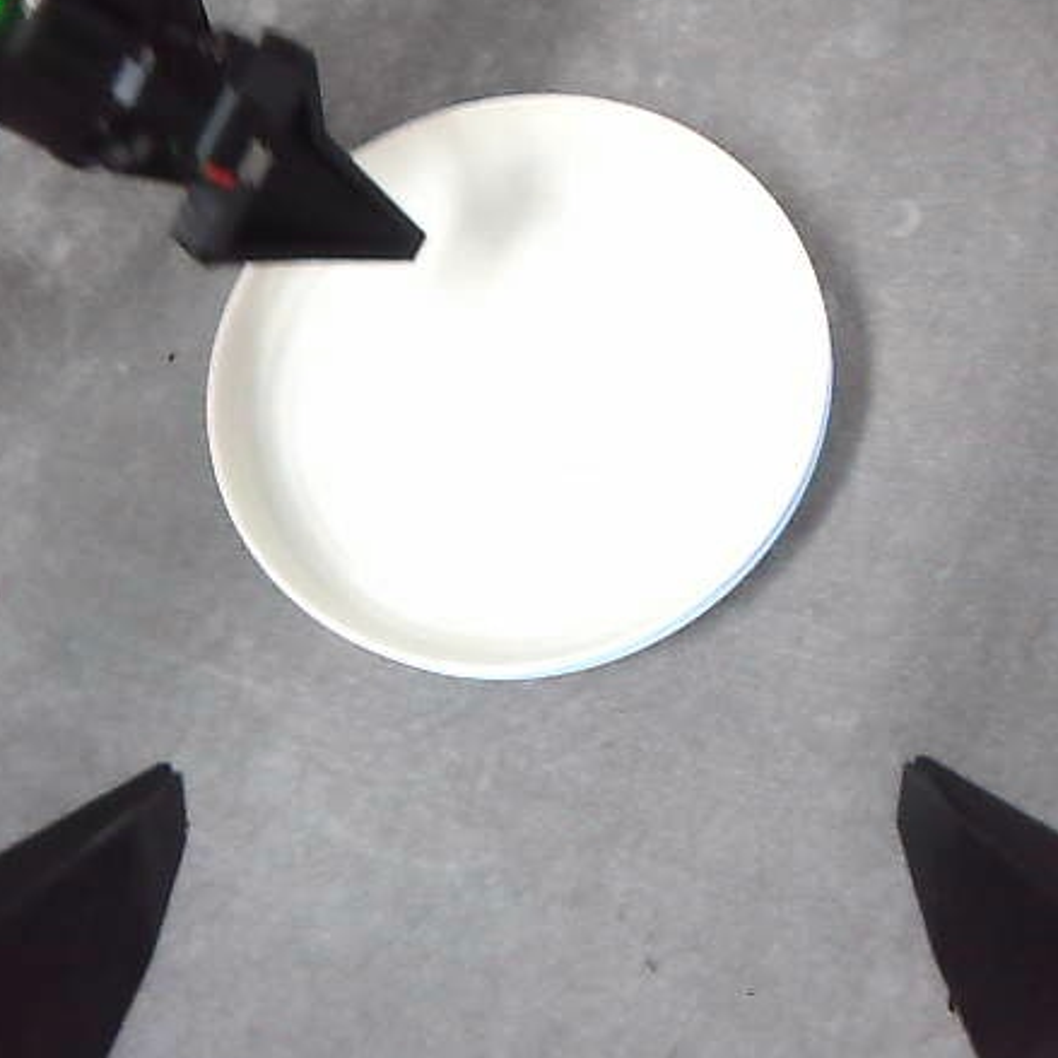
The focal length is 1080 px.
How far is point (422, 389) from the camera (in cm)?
38.5
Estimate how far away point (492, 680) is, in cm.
35.4
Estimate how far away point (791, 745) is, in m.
0.326
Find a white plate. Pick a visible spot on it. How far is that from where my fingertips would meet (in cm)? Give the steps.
Where the fingertips would meet: at (550, 797), depth ≈ 12.3 cm
White plate: at (504, 454), depth ≈ 37.2 cm
Ahead = object depth - fingertip depth = 37.2 - 12.3 = 24.9 cm
Right of the fingertips ≈ -1.4 cm
Down from the fingertips ≈ -5.8 cm
Straight-line distance = sqrt(ahead^2 + right^2 + down^2) = sqrt(24.9^2 + (-1.4)^2 + (-5.8)^2) = 25.6 cm
